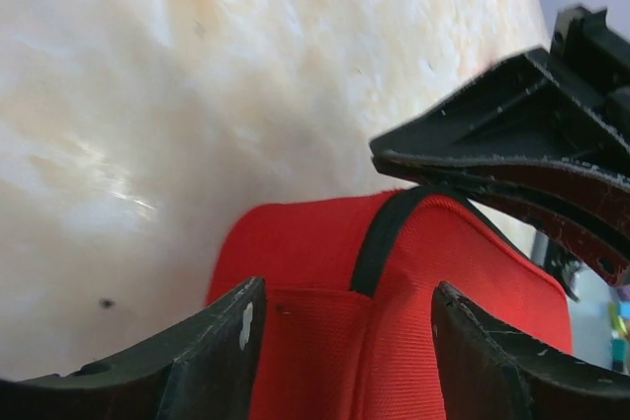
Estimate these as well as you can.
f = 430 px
which way to nudge the arm for the red fabric @ <395, 337>, left or right
right

